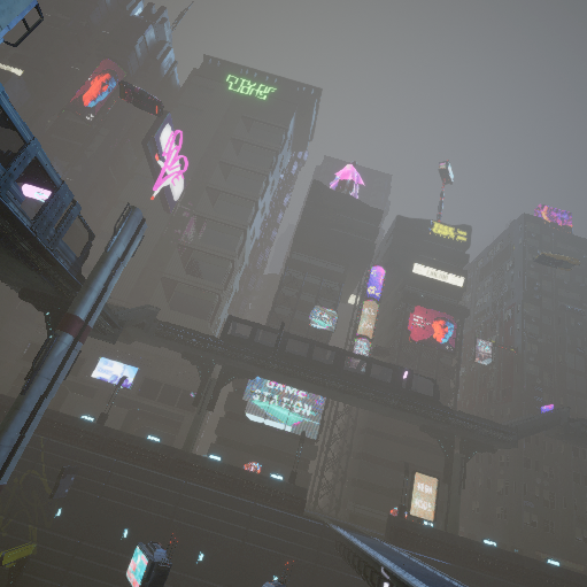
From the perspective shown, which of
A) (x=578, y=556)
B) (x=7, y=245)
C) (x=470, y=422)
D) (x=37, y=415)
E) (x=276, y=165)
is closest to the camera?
(x=7, y=245)

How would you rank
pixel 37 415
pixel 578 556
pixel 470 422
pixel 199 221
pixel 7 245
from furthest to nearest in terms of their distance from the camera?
pixel 199 221
pixel 578 556
pixel 470 422
pixel 37 415
pixel 7 245

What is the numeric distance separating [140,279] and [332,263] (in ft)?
92.3

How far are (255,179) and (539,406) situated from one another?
178ft

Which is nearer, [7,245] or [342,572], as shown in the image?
[7,245]

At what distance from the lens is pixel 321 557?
1118 inches

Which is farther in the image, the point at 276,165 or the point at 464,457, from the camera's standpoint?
the point at 276,165

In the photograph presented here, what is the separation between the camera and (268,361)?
117 feet

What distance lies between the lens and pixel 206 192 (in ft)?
202

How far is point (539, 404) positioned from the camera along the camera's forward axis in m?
46.2

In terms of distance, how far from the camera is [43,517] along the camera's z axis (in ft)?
91.3

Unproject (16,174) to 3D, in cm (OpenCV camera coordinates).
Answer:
(-1170, -502, 1574)

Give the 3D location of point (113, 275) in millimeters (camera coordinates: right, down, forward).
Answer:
(-11346, -1123, 23159)

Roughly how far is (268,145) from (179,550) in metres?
61.6

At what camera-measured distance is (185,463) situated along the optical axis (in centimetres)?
3094

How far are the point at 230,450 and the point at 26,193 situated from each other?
31.9 metres

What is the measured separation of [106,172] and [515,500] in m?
77.4

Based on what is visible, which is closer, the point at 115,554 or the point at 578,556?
the point at 115,554

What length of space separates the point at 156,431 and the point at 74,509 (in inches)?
657

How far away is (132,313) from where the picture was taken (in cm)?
3169

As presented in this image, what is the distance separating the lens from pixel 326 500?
5234 cm

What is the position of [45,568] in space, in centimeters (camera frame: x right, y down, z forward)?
(-1837, 2034, 2631)

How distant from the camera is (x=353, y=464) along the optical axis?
44.0 metres
